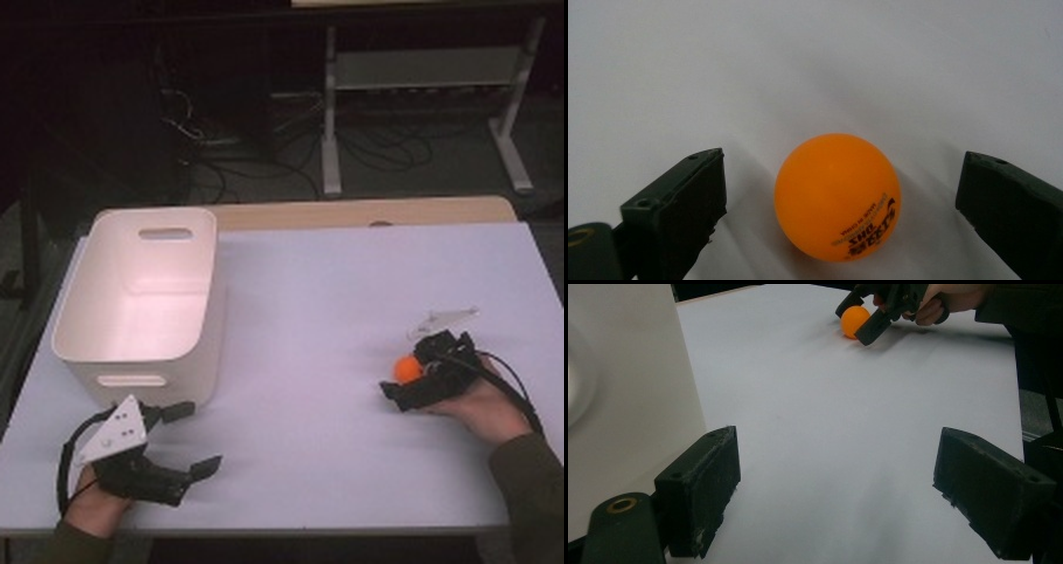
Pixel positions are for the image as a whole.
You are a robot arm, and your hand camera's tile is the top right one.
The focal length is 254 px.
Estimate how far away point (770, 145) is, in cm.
10.9
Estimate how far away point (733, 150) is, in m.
0.109
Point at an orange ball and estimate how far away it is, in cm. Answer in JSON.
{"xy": [837, 196], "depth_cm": 6.7}
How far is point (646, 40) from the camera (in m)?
0.135
